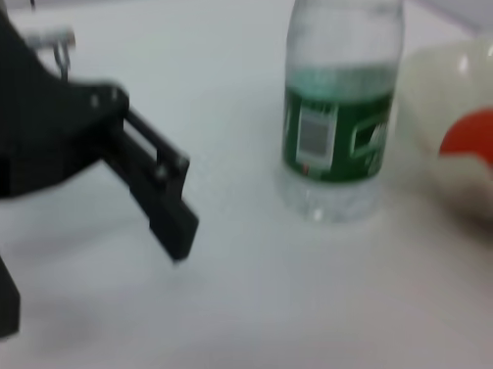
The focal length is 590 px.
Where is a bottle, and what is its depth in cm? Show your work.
Location: (346, 31)
Endpoints: (287, 56), (398, 62)
Size in the image = √((398 - 287)² + (62 - 56)²) = 111 px
Real size ≈ 5.7 cm
Distance = focal length × real size / size in the image = 590 × 5.7 / 111 = 30.3 cm
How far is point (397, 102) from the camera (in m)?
0.364
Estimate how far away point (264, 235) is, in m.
0.347
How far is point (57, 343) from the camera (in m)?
0.288
